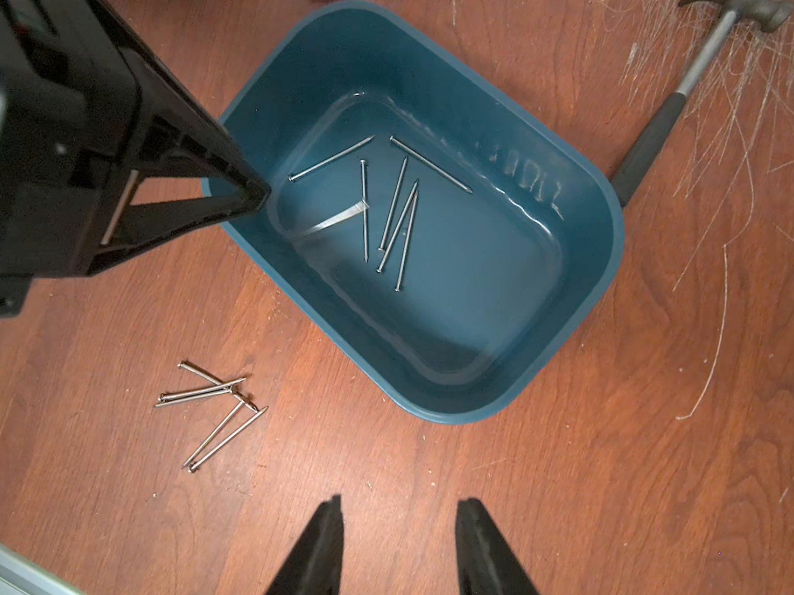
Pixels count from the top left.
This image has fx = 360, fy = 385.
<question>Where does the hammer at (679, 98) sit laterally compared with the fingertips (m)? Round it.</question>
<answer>0.18 metres to the right</answer>
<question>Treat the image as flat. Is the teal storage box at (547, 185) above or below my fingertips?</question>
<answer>above</answer>
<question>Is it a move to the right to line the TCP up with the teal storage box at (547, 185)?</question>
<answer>yes</answer>
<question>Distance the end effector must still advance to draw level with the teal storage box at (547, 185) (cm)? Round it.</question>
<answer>around 17 centimetres</answer>
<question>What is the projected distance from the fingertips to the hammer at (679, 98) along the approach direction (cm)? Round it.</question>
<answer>around 22 centimetres</answer>
